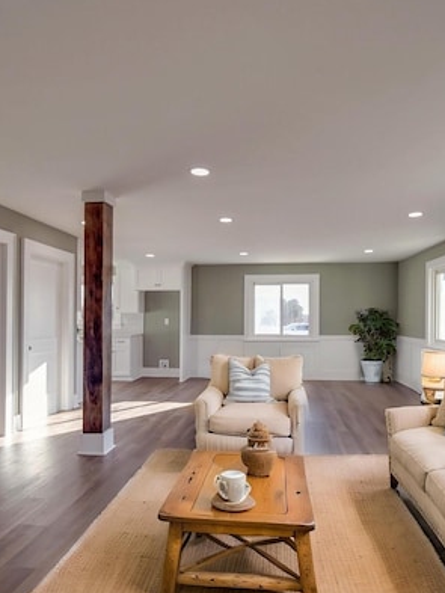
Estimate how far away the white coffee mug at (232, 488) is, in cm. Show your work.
Endpoints: (216, 486), (249, 486)
Real span ≈ 15.9 cm
Span in the image = 249 − 216 = 33 px
Focal length ≈ 440 px
Depth = focal length × real span / span in the image = 440 × 15.9 / 33 = 212.0 cm
